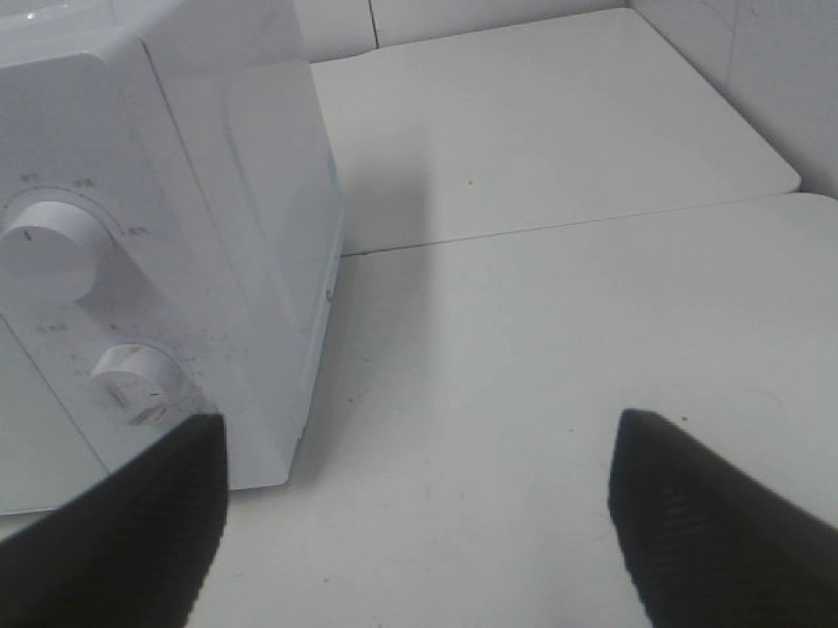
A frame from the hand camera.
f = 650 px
Sideways move to line up with the round button @ [54, 247], please. Use a full sentence. The left-right offset of the round button @ [54, 247] with respect to the end effector is 13.4 centimetres to the left.
In the approach direction, what's the distance between the fingertips and the round button @ [54, 247]? Use a full sentence. Measured along the approach axis, the fingertips are short of the round button @ [54, 247] by 13.9 centimetres.
